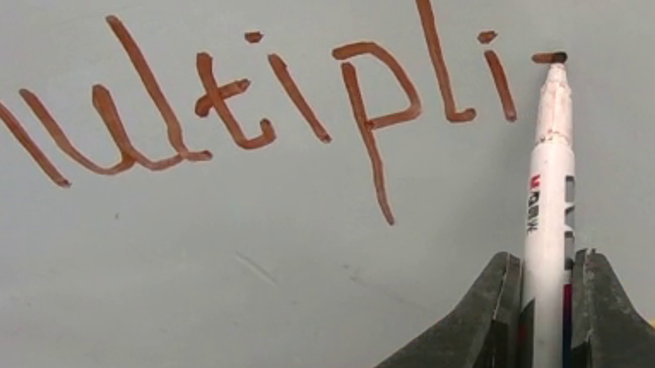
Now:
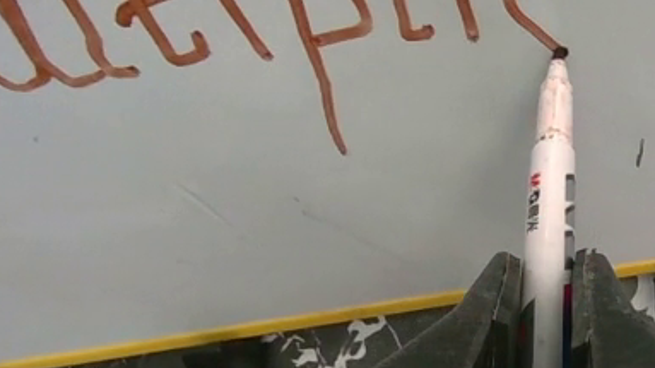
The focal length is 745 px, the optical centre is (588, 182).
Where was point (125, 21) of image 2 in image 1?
[203, 112]
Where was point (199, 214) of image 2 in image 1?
[257, 282]
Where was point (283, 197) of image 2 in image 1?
[334, 265]
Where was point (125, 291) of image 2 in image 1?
[185, 355]
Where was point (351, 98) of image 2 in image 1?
[400, 174]
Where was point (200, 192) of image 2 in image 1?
[260, 262]
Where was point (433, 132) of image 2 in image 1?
[473, 203]
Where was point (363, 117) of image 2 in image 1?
[410, 190]
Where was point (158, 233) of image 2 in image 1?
[218, 300]
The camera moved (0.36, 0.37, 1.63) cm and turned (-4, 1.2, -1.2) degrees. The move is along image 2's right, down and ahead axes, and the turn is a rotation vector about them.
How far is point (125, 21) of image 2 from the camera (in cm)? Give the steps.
Match in image 1: (203, 112)
Lens distortion: small
Corrected for the turn = (203, 112) rotated by (4, -1.2, 1.2) degrees = (181, 50)
Shift in x = 181 - 125 = 56 px
Pixels from centre = 181 - 588 = -407 px
Depth = (focal length · move right - pixels from centre · move ahead) / shift = (745 · 0.36 - (-407) · 1.63) / 56 = (268.2 - (-663.41)) / 56 = 931.61 / 56 = 16.6 cm
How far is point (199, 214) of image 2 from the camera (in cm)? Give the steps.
Match in image 1: (257, 282)
Lens distortion: small
Corrected for the turn = (257, 282) rotated by (4, -1.2, 1.2) degrees = (239, 223)
Shift in x = 239 - 199 = 40 px
Pixels from centre = 239 - 588 = -349 px
Depth = (focal length · move right - pixels from centre · move ahead) / shift = (745 · 0.36 - (-349) · 1.63) / 40 = (268.2 - (-568.87)) / 40 = 837.07 / 40 = 20.9 cm
